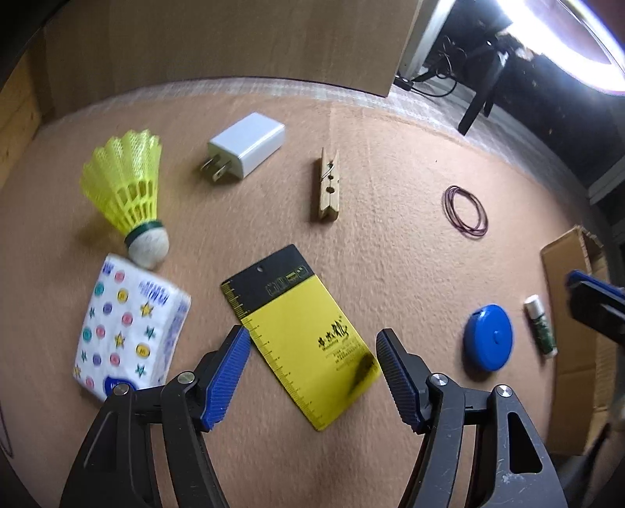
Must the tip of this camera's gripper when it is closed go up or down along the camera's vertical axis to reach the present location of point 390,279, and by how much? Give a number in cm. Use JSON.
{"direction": "up", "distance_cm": 2.7}

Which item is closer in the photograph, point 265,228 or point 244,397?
point 244,397

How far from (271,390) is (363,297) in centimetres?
7.4

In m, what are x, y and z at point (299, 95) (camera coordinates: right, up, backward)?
(-0.015, 0.184, -0.210)

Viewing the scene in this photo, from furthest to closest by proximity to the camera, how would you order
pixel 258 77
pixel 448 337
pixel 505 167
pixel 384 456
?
1. pixel 505 167
2. pixel 258 77
3. pixel 448 337
4. pixel 384 456

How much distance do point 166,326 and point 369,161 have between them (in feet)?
0.605

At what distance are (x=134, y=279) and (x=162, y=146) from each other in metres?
0.135

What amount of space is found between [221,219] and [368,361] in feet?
0.406

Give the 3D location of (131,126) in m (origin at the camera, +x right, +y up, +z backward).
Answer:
(-0.191, 0.146, -0.164)

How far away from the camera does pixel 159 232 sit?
0.371ft

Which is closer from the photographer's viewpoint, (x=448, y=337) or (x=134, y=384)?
(x=134, y=384)

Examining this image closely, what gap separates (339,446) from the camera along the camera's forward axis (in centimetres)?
10.7

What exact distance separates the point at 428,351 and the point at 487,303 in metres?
0.073

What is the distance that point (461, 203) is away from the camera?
0.186 meters

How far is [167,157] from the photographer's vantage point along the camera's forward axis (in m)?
0.155

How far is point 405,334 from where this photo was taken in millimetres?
136

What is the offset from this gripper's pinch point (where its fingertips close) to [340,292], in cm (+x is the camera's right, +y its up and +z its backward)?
(1.6, 2.0, -0.8)

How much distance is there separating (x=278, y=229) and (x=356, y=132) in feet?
0.416

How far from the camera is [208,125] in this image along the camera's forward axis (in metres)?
0.173

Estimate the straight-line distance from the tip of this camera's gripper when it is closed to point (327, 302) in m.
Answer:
0.017

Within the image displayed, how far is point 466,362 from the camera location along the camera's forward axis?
5.31 inches

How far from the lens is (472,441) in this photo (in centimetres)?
11.3

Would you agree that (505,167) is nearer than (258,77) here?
No

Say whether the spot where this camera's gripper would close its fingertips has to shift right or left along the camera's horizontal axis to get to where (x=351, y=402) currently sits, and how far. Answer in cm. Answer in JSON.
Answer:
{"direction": "right", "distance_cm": 2.1}

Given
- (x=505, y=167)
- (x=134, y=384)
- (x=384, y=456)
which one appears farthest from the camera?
(x=505, y=167)

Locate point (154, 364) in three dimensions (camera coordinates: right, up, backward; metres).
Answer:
(-0.075, -0.046, -0.088)

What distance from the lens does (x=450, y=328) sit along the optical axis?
14.2cm
